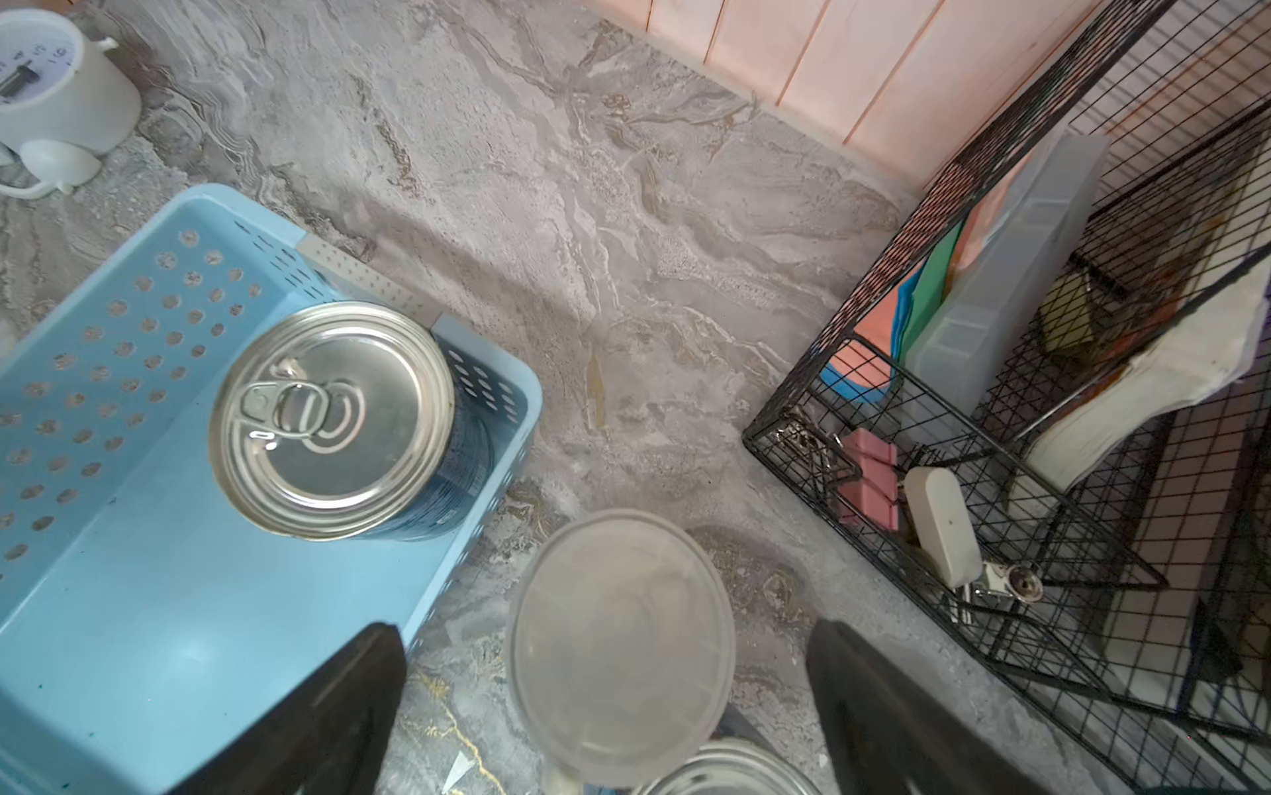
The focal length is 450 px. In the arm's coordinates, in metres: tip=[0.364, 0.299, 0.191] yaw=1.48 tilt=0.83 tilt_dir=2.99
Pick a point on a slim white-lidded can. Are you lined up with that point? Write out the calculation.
Slim white-lidded can: at (623, 647)
Where the gripper would land if it went straight down: (608, 628)
Gap right in the image ≈ 0.004 m
Gap up in the image ≈ -0.005 m
Image right, in the arm's axes = (cos(yaw), sin(yaw)) = (cos(1.48), sin(1.48)) = (0.091, 0.996)
Image up, in the arm's axes = (-sin(yaw), cos(yaw)) = (-0.996, 0.091)
Move = gap right × image right + gap up × image up = 0.004 × (0.091, 0.996) + (-0.005) × (-0.996, 0.091) = (0.005, 0.004) m
Goal = tip + move = (0.364, 0.299) + (0.005, 0.004) = (0.369, 0.303) m
Length of the move = √(0.005² + 0.004²) = 0.006 m
Lined up (within 0.02 m)? 0.006 < 0.02, so yes
